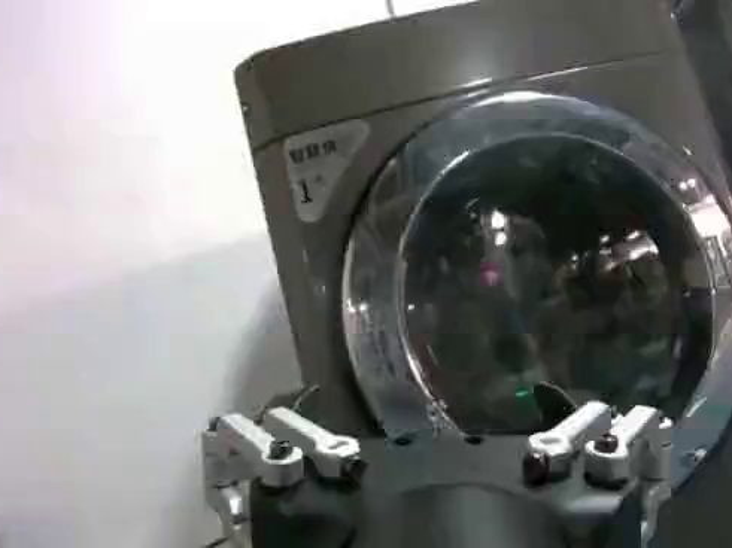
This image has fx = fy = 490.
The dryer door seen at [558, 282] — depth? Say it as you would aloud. Sixty-nine centimetres
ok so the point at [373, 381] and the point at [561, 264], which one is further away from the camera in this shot The point at [561, 264]
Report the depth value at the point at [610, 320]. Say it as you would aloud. Sixty-eight centimetres
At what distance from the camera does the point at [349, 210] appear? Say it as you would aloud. Sixty-five centimetres
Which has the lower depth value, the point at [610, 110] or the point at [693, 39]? The point at [610, 110]
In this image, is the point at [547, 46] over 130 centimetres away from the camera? No
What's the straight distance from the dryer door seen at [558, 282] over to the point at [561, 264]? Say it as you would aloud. Three centimetres
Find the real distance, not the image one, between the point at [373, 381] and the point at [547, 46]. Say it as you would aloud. Fifty-four centimetres
